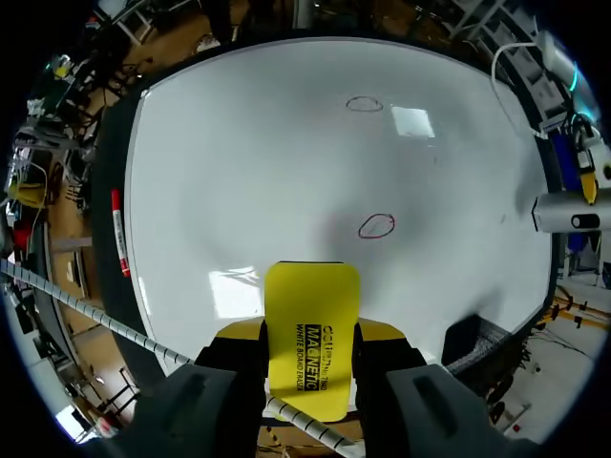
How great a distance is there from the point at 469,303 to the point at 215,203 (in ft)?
1.22

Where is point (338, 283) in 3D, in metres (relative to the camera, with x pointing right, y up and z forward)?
(0.013, -0.024, 0.094)

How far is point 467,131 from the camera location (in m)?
0.21

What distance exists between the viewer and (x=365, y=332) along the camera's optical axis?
0.08 meters

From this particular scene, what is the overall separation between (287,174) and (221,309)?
17.6 cm

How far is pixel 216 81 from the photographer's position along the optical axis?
0.21 meters

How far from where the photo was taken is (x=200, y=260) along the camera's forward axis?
212 millimetres

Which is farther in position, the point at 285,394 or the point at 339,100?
the point at 339,100

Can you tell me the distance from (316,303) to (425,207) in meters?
0.19

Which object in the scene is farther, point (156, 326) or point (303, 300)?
point (156, 326)

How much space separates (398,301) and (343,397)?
0.521 ft

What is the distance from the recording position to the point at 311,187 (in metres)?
0.21

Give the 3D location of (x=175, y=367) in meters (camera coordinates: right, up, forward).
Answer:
(-0.216, -0.215, 0.213)

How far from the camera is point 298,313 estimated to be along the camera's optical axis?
9.0 cm

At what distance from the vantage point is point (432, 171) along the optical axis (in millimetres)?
214

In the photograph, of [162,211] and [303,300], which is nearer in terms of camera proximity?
[303,300]

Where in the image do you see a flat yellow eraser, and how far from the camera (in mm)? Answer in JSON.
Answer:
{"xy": [312, 335], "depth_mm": 88}

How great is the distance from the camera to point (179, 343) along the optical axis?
0.697ft
